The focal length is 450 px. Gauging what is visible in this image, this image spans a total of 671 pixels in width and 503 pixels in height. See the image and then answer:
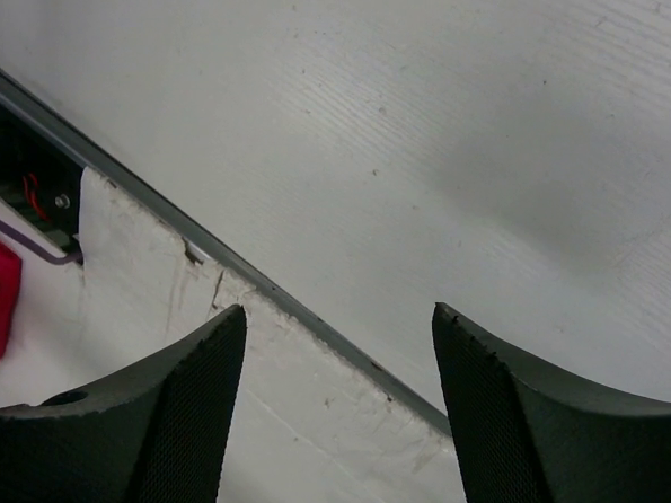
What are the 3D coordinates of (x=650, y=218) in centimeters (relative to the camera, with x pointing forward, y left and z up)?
(20.2, -14.7, 1.6)

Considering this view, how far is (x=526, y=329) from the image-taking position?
0.247 m

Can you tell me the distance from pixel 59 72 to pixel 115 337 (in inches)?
9.95

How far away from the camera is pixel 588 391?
0.082 metres

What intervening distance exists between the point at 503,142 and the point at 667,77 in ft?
0.233

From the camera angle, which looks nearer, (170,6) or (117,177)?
(170,6)

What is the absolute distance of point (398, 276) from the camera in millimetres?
277

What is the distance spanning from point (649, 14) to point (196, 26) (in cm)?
25.7

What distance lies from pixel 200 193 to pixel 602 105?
0.267 metres

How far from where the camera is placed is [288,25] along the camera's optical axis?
26.4 cm

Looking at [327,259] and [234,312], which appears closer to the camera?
[234,312]

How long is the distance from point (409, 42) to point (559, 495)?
0.733ft

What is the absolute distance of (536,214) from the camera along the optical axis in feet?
0.744

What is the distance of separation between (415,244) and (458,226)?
2.9cm

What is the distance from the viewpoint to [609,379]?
0.232 metres

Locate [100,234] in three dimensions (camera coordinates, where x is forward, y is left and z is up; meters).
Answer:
(0.402, 0.212, 0.016)

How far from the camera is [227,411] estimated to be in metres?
0.125

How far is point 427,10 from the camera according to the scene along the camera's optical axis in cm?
22.3

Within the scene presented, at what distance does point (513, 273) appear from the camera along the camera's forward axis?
241mm

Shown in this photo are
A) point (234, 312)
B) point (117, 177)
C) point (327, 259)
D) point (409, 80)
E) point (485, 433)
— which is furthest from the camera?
point (117, 177)

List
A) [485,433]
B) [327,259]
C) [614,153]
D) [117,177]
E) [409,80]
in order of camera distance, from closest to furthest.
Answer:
[485,433] → [614,153] → [409,80] → [327,259] → [117,177]

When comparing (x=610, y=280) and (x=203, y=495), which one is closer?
(x=203, y=495)

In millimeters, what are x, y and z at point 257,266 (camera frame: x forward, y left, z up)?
(333, 58, -11)
